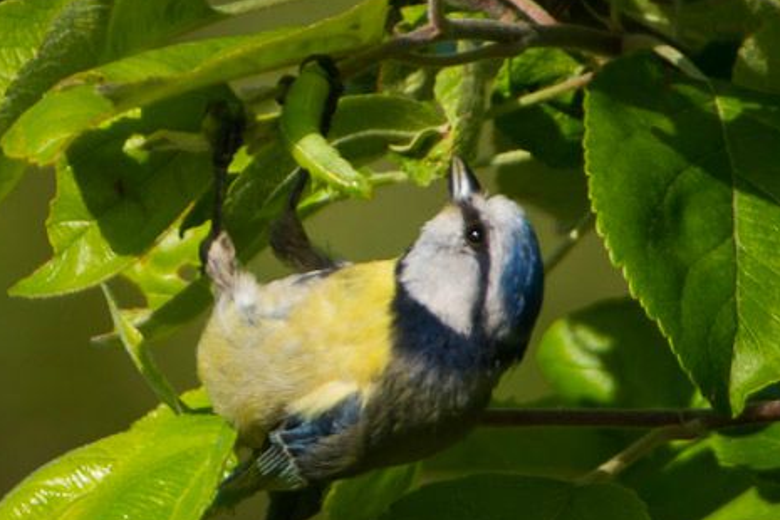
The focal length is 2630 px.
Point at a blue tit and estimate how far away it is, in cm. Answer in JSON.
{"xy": [368, 348], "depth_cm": 43.9}
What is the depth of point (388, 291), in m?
0.458
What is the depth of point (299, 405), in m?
0.430
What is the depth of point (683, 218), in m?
0.348
